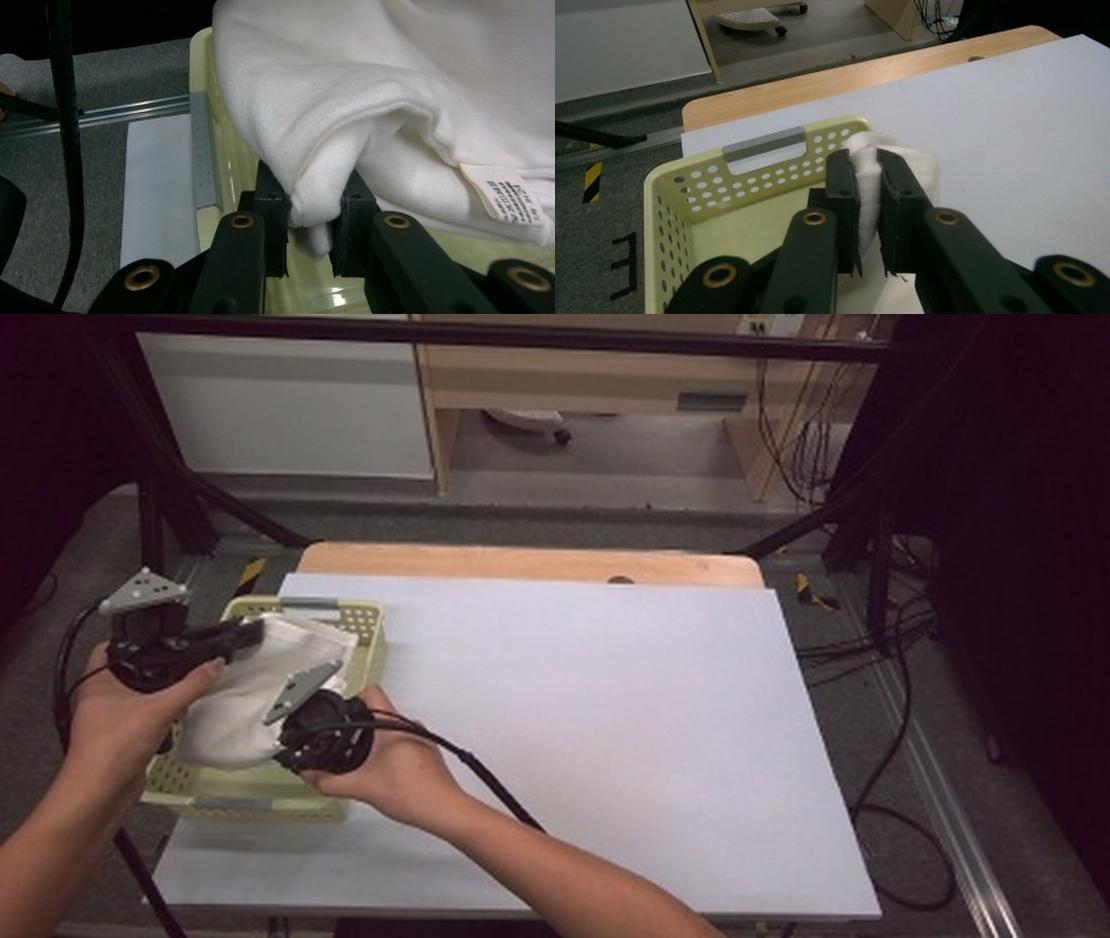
* **more remote of the cloth near (869,179) and point (721,200):** Point (721,200).
* **distance camera to point (730,78):** 143 centimeters.
* **viewer distance to point (978,48):** 59 centimeters.
* **closest between point (975,207) and point (938,289):** Point (938,289).
